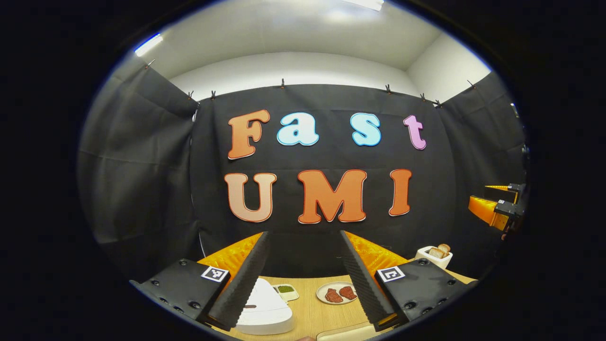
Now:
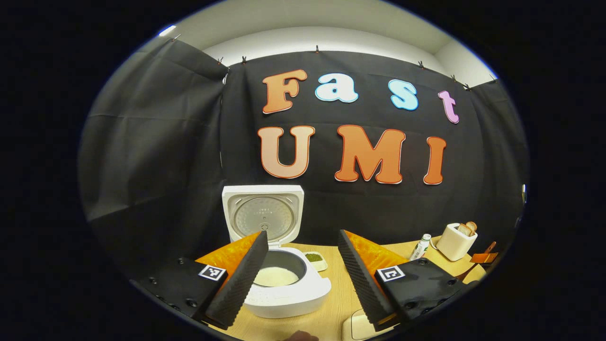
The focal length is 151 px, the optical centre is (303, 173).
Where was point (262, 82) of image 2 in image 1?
[228, 123]
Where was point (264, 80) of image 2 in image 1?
[230, 122]
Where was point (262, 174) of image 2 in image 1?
[232, 217]
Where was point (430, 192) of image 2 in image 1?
[396, 223]
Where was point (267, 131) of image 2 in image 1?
[233, 178]
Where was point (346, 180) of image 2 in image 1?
[309, 223]
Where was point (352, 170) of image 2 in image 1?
[315, 213]
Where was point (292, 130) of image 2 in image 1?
[255, 178]
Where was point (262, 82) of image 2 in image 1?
[228, 124]
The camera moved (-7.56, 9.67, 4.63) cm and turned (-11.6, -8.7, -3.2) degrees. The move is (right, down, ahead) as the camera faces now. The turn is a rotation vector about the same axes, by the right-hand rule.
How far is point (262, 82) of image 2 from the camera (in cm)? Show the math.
Match in image 1: (228, 124)
Lens distortion: too large to triangulate
Estimated depth ≈ 79.0 cm
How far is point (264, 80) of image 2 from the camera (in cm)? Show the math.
Match in image 1: (230, 122)
Lens distortion: too large to triangulate
Estimated depth ≈ 78.7 cm
